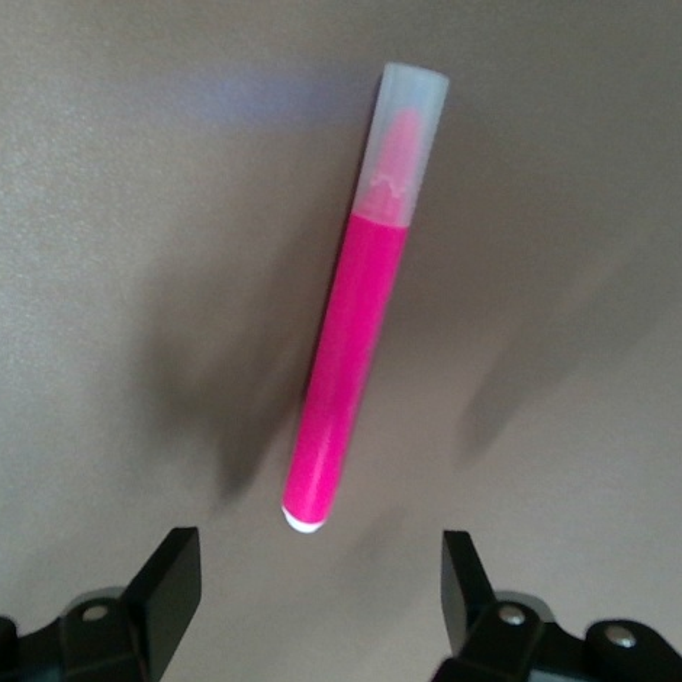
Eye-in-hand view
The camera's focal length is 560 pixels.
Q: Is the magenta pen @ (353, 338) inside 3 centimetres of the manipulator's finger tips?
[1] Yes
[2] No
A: 2
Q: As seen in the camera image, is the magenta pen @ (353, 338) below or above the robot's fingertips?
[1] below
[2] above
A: 2
